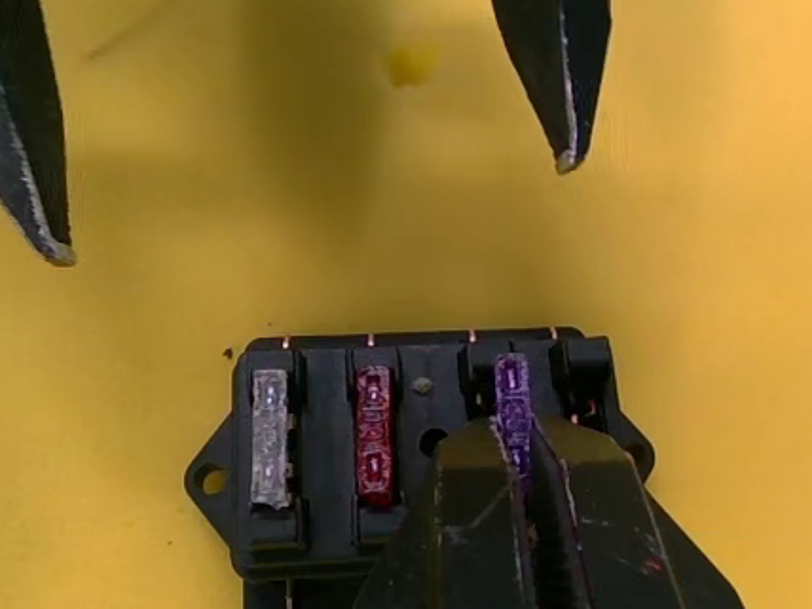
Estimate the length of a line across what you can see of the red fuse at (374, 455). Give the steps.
True size ≈ 2.3 cm
Endpoints: (374, 367), (374, 505)
Apparent size = 505 − 367 = 138 px
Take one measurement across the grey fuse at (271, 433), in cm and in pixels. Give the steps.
True size ≈ 2.3 cm
Endpoints: (271, 369), (271, 507)
Apparent size = 507 − 369 = 138 px
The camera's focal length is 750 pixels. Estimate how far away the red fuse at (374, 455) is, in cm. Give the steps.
Distance = focal length × true size ÷ apparent size = 750 × 2.3 ÷ 138 = 12.5 cm
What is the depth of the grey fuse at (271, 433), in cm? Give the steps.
Distance = focal length × true size ÷ apparent size = 750 × 2.3 ÷ 138 = 12.5 cm
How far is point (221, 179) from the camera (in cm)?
14.7
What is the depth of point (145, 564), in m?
0.125
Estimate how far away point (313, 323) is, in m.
0.140
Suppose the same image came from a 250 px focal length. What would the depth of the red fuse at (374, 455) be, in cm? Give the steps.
Distance = focal length × true size ÷ apparent size = 250 × 2.3 ÷ 138 = 4.2 cm
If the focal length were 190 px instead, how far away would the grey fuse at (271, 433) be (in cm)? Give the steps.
Distance = focal length × true size ÷ apparent size = 190 × 2.3 ÷ 138 = 3.2 cm
